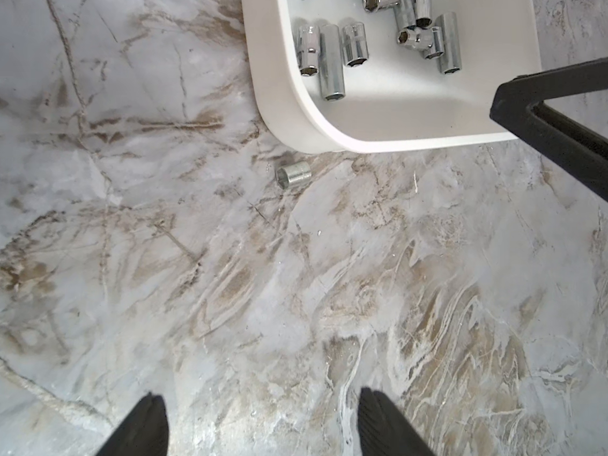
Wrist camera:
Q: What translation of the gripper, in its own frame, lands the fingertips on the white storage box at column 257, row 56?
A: Left by 0.2in, up by 2.6in, forward by 6.6in.
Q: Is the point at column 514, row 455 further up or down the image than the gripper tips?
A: Down.
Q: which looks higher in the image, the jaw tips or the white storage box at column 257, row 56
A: The white storage box at column 257, row 56.
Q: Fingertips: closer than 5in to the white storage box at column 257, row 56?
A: No.
